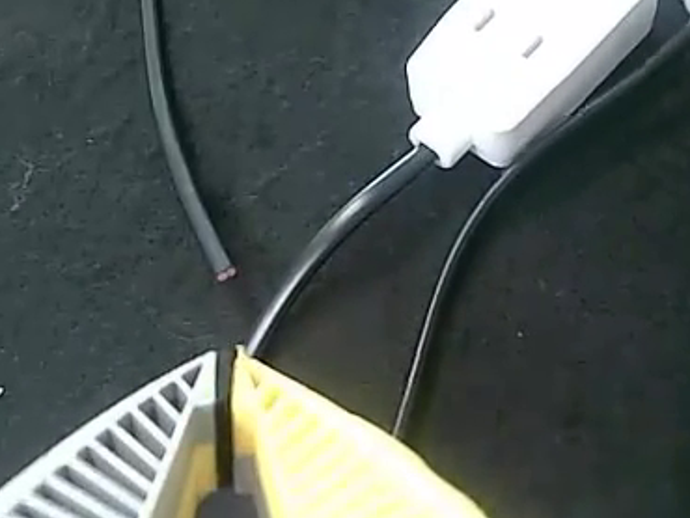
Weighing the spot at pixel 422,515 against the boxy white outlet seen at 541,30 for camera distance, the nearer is the spot at pixel 422,515.
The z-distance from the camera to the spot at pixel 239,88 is 20.0 centimeters.
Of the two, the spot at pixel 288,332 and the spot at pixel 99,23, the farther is the spot at pixel 99,23.
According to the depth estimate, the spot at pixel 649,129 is 17.8 centimeters from the camera.
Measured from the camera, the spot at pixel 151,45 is 20.5 centimeters away.
